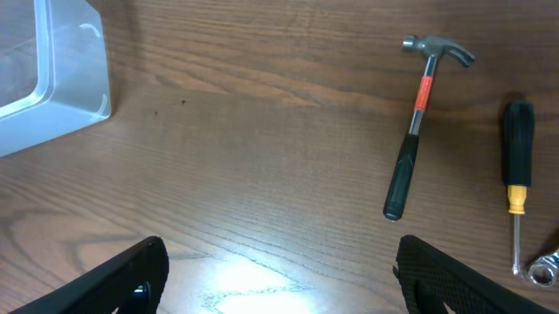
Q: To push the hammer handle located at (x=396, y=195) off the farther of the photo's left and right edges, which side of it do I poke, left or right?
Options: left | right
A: right
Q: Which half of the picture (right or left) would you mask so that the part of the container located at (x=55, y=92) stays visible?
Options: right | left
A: right
